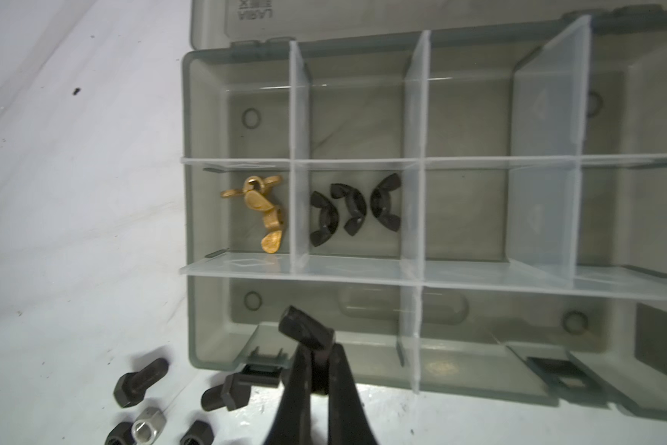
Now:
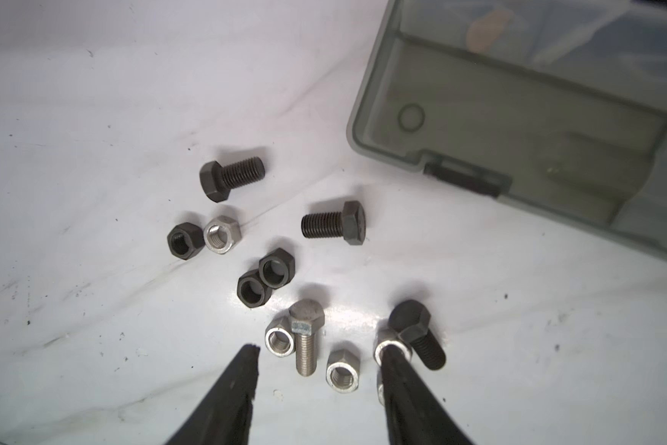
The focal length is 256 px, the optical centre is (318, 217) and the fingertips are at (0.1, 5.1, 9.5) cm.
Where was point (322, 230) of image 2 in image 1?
[216, 404]
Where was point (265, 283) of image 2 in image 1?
out of view
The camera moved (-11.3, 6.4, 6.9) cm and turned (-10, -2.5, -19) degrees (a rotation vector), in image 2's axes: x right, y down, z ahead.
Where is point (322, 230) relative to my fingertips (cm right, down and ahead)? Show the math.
Match in image 1: (216, 404)
Lens distortion: small
Without the rotation = (216, 404) rotated by (10, 2.5, 19) degrees = (195, 305)
Shift in x = 195 - 322 = -127 px
Pixels from centre = 195 - 318 = -123 px
Depth = (focal length * move right - pixels from centre * move ahead) / shift = (256 * (-11.3) - (-123) * 6.9) / (-127) = (-2892.8 - (-848.7)) / (-127) = -2044.1 / (-127) = 16.1 cm
Right of the camera = (x - centre x) * depth / focal length = (322 - 318) * 16.1 / 256 = 0.3 cm
Down from the camera = (y - centre y) * depth / focal length = (230 - 217) * 16.1 / 256 = 0.8 cm
Offset = (right, down, depth) - fingertips = (0.3, 0.8, 16.1) - (0.1, 5.1, 9.5) = (0.2, -4.3, 6.6) cm
Between the fingers? no
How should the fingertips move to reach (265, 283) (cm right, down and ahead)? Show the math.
Match in image 1: out of view, so can't triangulate
Estimated depth ≈ 18.3 cm
Right of the camera ≈ -3.8 cm
Down from the camera ≈ 4.4 cm
Offset = (right, down, depth) - fingertips = (-3.8, 4.4, 18.3) - (0.1, 5.1, 9.5) = (-3.9, -0.7, 8.8) cm
Between the fingers? no
